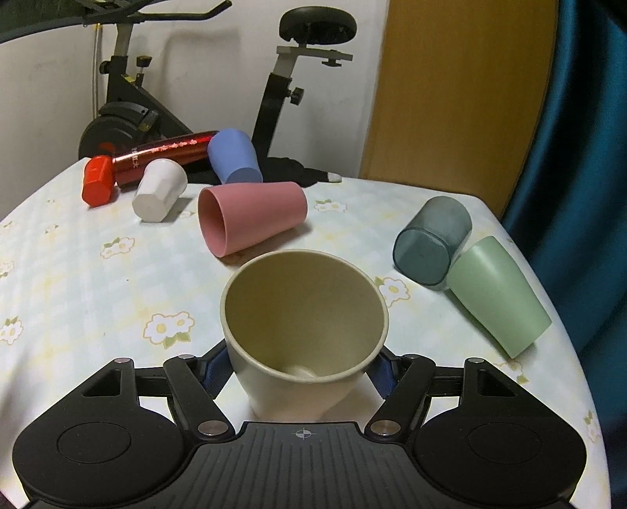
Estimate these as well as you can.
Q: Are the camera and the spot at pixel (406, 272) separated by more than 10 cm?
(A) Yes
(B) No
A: A
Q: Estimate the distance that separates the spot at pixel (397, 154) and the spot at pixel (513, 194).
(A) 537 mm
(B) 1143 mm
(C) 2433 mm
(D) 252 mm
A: D
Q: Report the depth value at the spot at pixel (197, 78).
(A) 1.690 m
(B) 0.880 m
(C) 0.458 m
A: B
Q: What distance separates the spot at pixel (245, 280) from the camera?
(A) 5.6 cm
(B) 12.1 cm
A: B
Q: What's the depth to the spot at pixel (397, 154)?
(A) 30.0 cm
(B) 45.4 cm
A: B
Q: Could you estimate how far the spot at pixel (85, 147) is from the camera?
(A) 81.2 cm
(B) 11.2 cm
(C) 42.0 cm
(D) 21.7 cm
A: A
